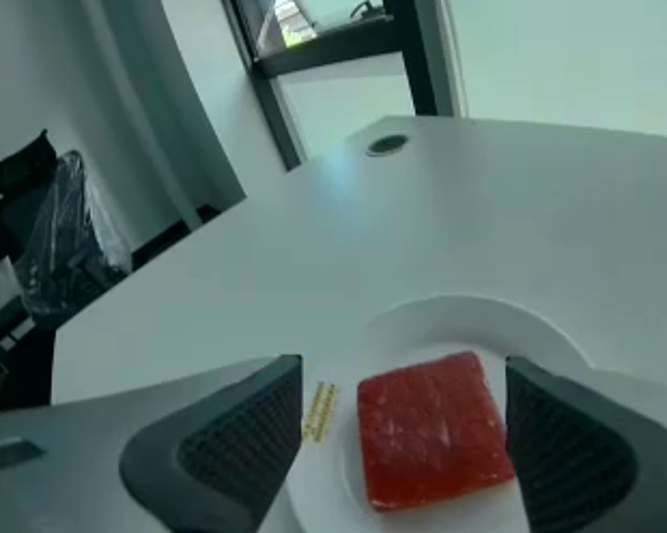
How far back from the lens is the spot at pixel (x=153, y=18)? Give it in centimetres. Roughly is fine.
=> 108 centimetres.
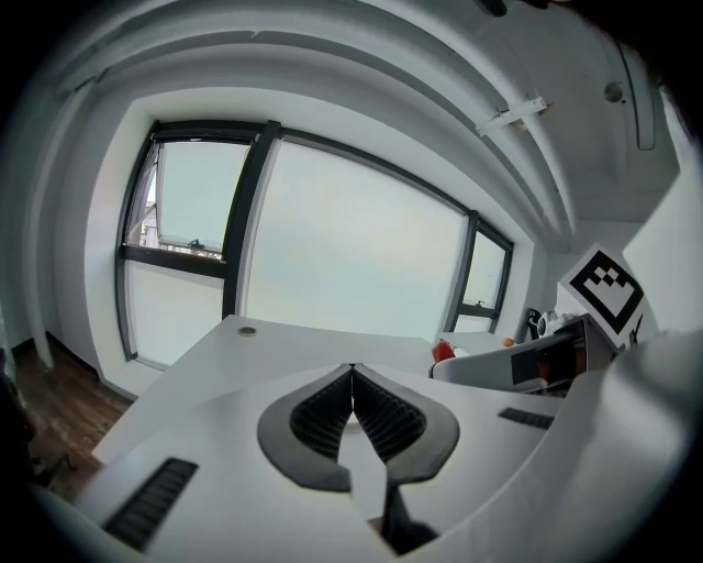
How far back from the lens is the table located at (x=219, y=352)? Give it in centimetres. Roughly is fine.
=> 33 centimetres.
